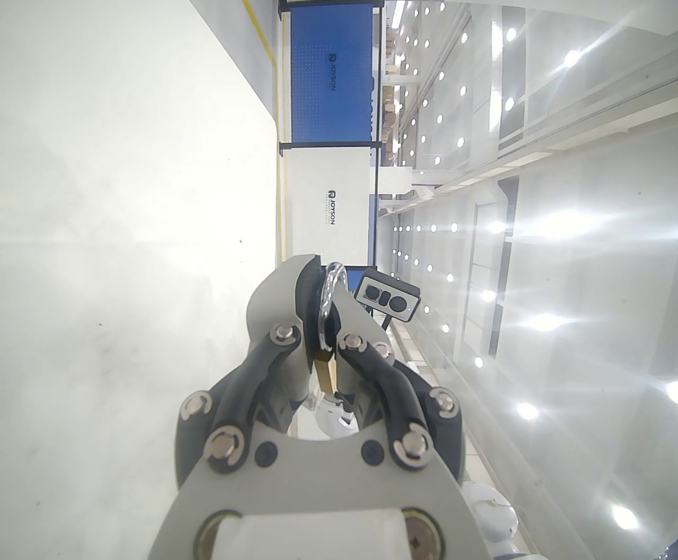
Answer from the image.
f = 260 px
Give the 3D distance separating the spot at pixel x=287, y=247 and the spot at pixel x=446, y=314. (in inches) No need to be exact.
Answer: 161 inches
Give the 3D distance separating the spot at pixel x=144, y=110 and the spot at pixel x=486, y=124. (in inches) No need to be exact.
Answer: 203 inches
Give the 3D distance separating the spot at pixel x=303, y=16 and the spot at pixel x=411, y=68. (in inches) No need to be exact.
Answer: 117 inches
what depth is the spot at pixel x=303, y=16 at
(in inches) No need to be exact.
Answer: 107 inches
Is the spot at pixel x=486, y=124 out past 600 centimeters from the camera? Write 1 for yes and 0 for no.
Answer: 0
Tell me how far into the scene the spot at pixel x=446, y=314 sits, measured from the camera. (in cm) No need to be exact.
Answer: 561 centimeters
